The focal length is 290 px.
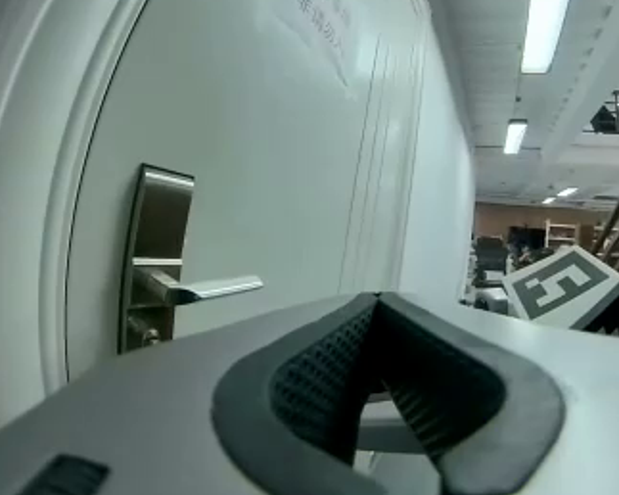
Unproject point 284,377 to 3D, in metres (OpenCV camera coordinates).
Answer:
(-0.007, 0.034, 0.079)

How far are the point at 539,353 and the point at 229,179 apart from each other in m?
0.410

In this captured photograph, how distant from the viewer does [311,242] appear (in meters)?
0.614

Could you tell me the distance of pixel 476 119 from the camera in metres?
2.704

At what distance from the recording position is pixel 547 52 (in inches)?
39.74

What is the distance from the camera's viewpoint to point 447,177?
1.822 metres

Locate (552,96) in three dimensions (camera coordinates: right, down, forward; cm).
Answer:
(226.3, -128.3, 182.7)

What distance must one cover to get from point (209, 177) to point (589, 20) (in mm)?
2281

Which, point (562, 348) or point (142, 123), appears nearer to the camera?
point (562, 348)

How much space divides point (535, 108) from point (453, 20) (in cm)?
155.6

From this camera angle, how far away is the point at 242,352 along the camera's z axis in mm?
85

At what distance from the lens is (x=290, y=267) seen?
57.6 centimetres

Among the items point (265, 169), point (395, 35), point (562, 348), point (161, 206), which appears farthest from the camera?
point (395, 35)

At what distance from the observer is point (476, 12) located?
1204mm

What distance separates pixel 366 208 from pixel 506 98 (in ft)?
8.244

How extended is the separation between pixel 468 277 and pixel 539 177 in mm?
1835

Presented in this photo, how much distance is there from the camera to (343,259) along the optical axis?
0.744 m

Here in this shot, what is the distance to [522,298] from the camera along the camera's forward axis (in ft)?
0.521

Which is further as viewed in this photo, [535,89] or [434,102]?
[535,89]

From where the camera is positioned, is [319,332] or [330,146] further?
[330,146]

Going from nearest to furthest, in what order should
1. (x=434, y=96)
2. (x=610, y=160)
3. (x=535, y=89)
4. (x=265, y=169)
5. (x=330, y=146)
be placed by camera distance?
(x=265, y=169) → (x=330, y=146) → (x=434, y=96) → (x=535, y=89) → (x=610, y=160)

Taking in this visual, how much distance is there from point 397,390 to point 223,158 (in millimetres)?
370

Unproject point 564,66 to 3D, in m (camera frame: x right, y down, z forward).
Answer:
(1.978, -1.304, 1.383)
